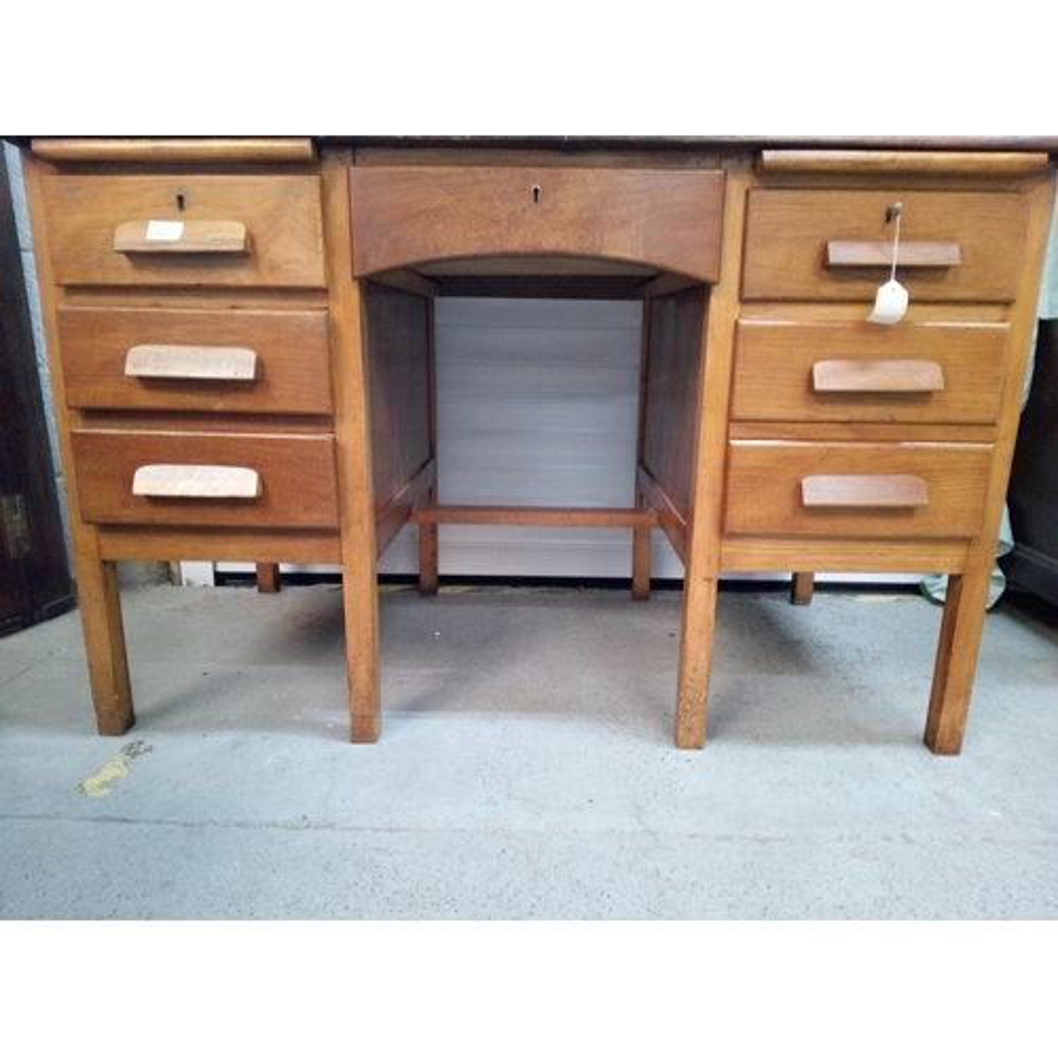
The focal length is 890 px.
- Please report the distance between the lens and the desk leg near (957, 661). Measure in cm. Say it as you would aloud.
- One hundred twenty-seven centimetres.
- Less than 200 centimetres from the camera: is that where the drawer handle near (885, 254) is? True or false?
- True.
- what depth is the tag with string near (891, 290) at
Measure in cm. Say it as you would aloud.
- One hundred eleven centimetres.
